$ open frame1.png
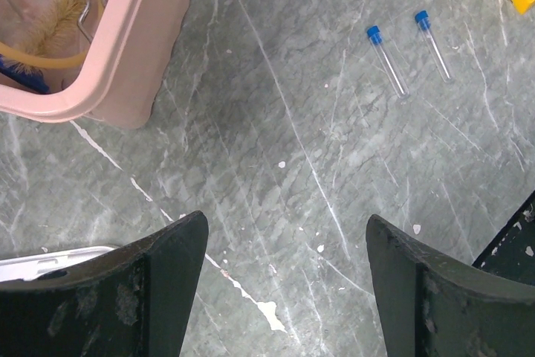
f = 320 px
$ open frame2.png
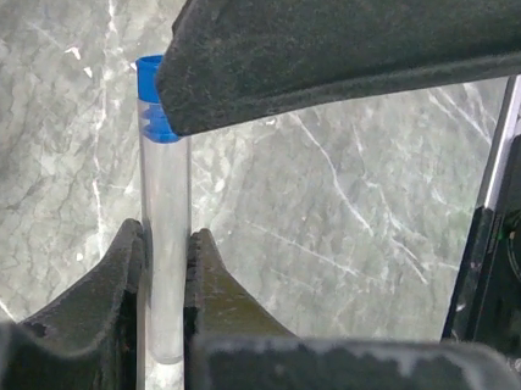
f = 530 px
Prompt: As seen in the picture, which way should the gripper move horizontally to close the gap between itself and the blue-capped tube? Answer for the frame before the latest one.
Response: right

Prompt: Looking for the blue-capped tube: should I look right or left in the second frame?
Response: left

